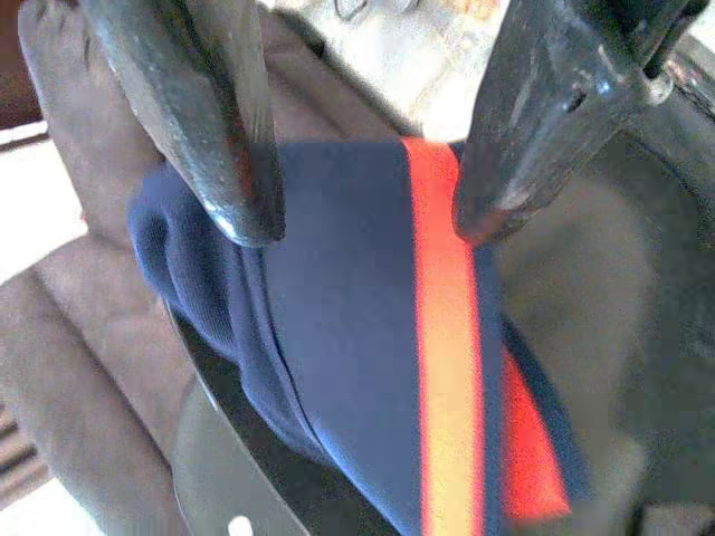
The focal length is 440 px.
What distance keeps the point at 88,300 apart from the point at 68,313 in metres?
0.046

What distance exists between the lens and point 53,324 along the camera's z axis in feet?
2.896

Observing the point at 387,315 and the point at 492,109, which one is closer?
the point at 492,109

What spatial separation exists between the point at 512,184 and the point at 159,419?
0.936 metres

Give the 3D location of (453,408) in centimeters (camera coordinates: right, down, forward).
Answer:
(2.5, 3.6, 11.5)

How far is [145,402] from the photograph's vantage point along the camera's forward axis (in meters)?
0.868

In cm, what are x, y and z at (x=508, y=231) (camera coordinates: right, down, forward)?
(3.2, -0.8, 9.4)

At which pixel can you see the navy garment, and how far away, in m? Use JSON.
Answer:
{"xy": [345, 336], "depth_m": 0.124}

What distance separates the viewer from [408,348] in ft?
0.387

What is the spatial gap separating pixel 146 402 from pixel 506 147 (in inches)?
37.49

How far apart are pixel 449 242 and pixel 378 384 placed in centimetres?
4.5

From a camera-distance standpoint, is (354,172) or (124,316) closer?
(354,172)

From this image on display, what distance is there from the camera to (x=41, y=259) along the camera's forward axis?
2.928 feet

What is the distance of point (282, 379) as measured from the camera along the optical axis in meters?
0.138

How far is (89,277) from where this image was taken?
89.5cm

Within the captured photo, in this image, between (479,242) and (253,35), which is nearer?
(253,35)

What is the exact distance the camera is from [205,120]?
60 mm

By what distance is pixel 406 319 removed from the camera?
0.115m
